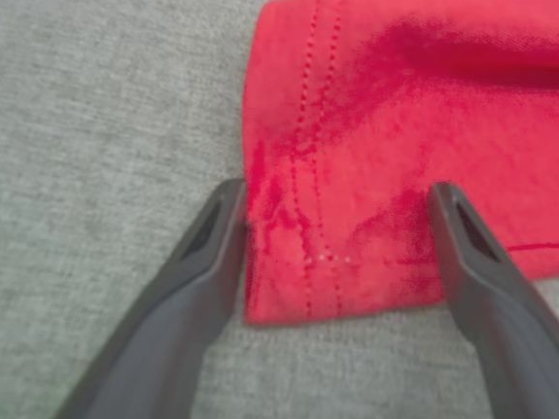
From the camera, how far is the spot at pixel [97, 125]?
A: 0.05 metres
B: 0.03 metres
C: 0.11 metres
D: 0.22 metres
C
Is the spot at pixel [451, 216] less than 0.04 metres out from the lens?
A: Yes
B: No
B
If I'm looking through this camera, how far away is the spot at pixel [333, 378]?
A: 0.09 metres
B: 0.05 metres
A
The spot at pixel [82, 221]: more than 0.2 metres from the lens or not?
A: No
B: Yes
A
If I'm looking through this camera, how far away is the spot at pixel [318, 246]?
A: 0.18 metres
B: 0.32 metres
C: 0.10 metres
C
